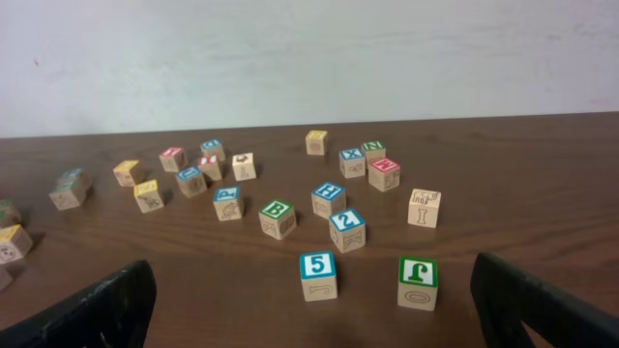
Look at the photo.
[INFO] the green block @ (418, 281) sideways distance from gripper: Right by 89 millimeters
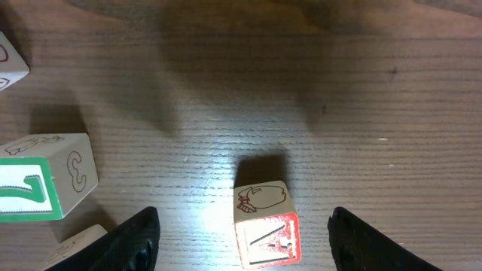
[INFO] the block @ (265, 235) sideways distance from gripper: Right by 11 millimeters
